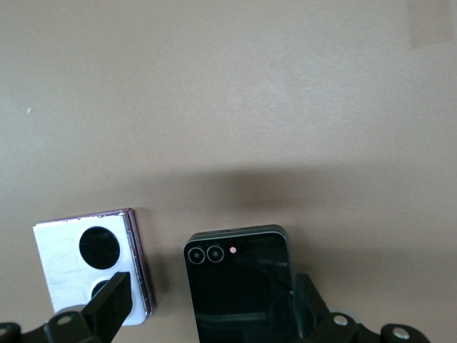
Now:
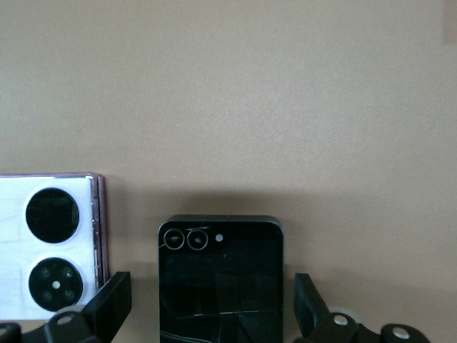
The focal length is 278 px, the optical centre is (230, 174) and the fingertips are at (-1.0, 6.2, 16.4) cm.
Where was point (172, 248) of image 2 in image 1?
[196, 263]
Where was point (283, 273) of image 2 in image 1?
[291, 272]
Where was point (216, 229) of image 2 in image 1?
[229, 243]
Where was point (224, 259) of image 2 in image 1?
[239, 266]
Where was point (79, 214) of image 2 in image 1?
[119, 244]
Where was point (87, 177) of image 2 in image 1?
[120, 214]
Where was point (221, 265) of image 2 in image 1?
[238, 272]
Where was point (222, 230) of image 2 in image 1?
[234, 243]
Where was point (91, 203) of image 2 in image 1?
[127, 234]
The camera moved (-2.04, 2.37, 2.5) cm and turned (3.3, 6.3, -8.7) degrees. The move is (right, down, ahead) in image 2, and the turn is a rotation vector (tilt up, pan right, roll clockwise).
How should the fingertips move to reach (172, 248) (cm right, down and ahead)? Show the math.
Match in image 1: (196, 263)
Lens distortion: small
Without the rotation = (196, 263) rotated by (-3.3, -6.3, 8.7) degrees = (148, 274)
Disparity in y = 274 − 248 = 26 px
Pixels from centre = 274 − 174 = 100 px
Depth = (focal length × move down − pixels from centre × move ahead) ÷ disparity = (278 × 2.37 − 100 × 2.5) ÷ 26 = (658.86 − 250) ÷ 26 = 408.86 ÷ 26 = 15.7 cm
Right of the camera = (x − centre x) × depth ÷ focal length = (172 − 230) × 15.7 ÷ 278 = -3.3 cm
Down from the camera = (y − centre y) × depth ÷ focal length = (248 − 174) × 15.7 ÷ 278 = 4.2 cm
From the fingertips = (right, down, depth) − fingertips = (-3.3, 4.2, 15.7) − (-1.0, 6.2, 16.4) = (-2.3, -2.0, -0.7) cm
Between the fingers? no
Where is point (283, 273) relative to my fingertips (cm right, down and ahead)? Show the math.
Match in image 1: (291, 272)
Lens distortion: small
Without the rotation = (291, 272) rotated by (-3.3, -6.3, 8.7) degrees = (244, 295)
Disparity in x = 244 − 283 = -39 px
Pixels from centre = 244 − 230 = 14 px
Depth = (focal length × move right − pixels from centre × move ahead) ÷ disparity = (278 × (-2.04) − 14 × 2.5) ÷ (-39) = (-567.12 − 35) ÷ (-39) = -602.12 ÷ (-39) = 15.4 cm
Right of the camera = (x − centre x) × depth ÷ focal length = (283 − 230) × 15.4 ÷ 278 = 2.9 cm
Down from the camera = (y − centre y) × depth ÷ focal length = (273 − 174) × 15.4 ÷ 278 = 5.5 cm
From the fingertips = (right, down, depth) − fingertips = (2.9, 5.5, 15.4) − (-1.0, 6.2, 16.4) = (3.9, -0.7, -1.0) cm
Between the fingers? maybe
